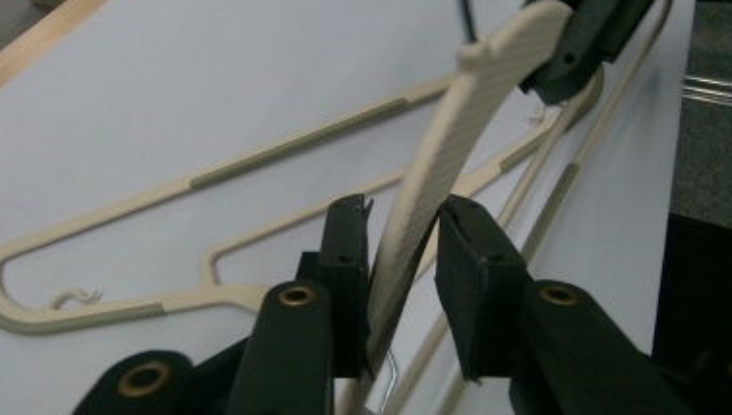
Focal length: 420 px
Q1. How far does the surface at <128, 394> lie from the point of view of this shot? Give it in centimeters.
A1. roughly 5.5 centimeters

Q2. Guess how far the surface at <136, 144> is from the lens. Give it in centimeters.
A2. roughly 29.5 centimeters

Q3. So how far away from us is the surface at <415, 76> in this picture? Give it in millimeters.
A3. roughly 299 millimeters

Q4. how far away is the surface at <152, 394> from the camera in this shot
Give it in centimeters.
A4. roughly 5.6 centimeters

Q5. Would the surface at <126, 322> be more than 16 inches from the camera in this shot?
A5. no

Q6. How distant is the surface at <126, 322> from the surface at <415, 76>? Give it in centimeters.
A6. roughly 23.8 centimeters

